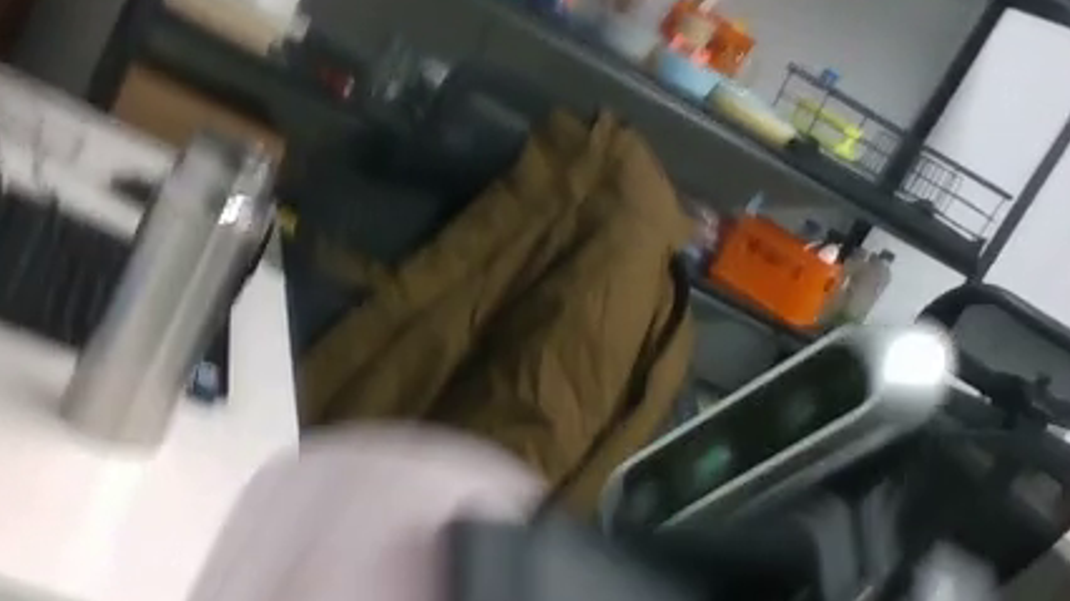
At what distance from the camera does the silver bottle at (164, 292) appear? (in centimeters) ~113.0 cm
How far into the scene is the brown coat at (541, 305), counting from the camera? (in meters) ~1.820 m
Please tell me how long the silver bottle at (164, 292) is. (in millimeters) ~252 mm
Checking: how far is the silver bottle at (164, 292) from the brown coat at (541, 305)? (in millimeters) ~726 mm
